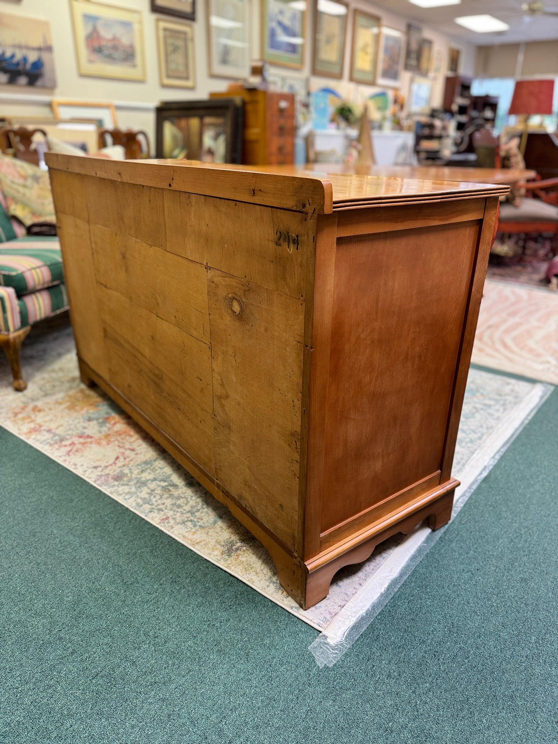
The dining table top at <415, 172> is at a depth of 3.59m.
